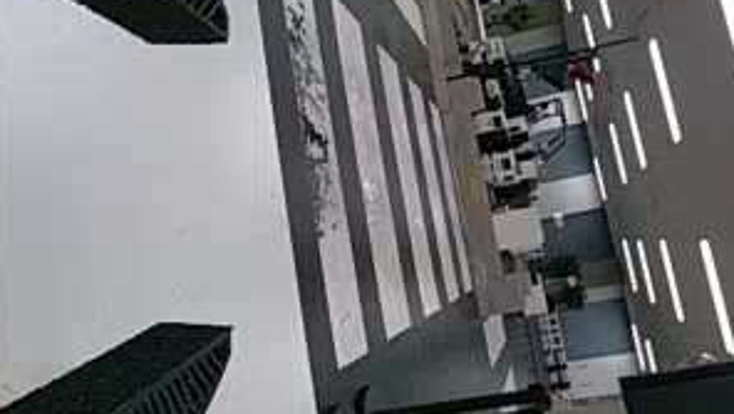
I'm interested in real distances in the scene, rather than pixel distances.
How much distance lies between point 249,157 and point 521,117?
32.929ft

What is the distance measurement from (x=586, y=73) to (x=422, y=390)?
4494mm

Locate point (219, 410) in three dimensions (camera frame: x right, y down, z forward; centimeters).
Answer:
(-13.2, 18.4, 51.4)

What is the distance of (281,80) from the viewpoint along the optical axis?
8.418 ft

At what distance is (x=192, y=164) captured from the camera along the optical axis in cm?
54.8

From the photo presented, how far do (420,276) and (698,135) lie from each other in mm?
3353

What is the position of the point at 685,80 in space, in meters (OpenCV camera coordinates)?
(3.277, -1.300, 5.145)

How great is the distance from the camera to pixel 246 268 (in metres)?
0.60

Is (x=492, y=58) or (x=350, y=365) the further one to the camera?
(x=492, y=58)

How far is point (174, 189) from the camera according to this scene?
518 millimetres

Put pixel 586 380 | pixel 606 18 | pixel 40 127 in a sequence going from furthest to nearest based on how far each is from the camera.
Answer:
pixel 586 380, pixel 606 18, pixel 40 127

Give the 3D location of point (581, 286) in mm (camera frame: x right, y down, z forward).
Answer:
(5895, 2190, 14336)

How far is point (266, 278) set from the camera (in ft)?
2.08

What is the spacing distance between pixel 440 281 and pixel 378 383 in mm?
1934

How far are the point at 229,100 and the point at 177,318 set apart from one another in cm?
26.5

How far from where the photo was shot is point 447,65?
7.10 metres

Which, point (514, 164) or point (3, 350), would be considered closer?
point (3, 350)

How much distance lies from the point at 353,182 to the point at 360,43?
126.7 cm

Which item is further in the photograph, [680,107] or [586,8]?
[586,8]

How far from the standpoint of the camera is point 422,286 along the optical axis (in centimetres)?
420.8

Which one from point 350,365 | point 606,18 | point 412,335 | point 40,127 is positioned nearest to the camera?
point 40,127

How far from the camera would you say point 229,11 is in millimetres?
679

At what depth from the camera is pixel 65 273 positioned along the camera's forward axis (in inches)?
15.58
